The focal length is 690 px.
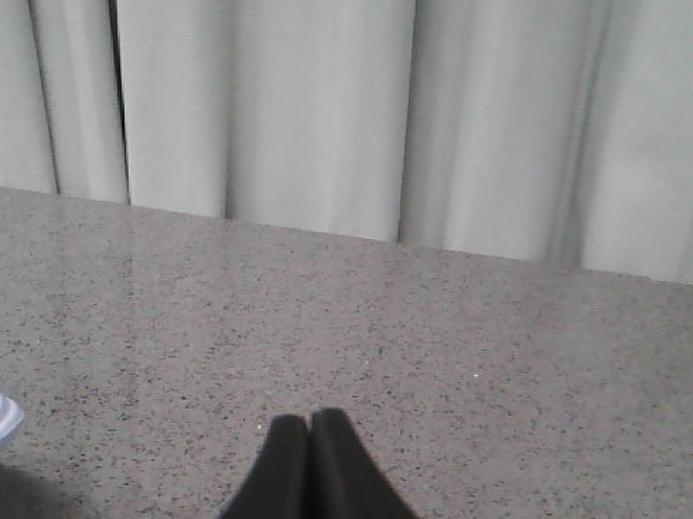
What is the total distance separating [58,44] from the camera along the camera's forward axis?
624 mm

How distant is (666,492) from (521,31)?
35.6 cm

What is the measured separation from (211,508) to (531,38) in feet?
1.412

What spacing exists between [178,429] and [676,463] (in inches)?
11.24

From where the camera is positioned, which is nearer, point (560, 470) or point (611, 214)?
point (560, 470)

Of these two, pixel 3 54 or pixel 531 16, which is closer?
pixel 531 16

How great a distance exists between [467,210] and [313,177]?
0.144 metres

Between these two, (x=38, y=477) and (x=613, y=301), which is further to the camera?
(x=613, y=301)

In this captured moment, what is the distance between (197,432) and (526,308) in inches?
11.49

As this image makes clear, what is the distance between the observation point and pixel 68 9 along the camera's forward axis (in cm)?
60.0

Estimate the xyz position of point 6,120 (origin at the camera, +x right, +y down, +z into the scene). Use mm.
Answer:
(-324, -132, 651)

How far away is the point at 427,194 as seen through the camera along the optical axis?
643 millimetres

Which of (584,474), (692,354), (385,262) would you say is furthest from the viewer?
(385,262)

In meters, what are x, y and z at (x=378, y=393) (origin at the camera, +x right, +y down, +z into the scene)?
(0.020, 0.085, 0.438)

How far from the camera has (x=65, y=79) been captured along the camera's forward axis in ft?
2.089

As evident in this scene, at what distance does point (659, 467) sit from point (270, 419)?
0.733ft

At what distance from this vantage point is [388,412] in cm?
42.3

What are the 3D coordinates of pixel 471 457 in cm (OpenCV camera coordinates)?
(7.0, 11.2, 39.3)

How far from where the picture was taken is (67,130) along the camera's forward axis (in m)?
0.657

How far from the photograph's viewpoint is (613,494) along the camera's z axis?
379 millimetres

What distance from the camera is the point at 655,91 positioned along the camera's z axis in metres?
0.572

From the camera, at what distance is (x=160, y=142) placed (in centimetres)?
63.9

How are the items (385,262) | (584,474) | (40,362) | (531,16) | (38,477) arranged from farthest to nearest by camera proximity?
(385,262) → (531,16) → (40,362) → (584,474) → (38,477)
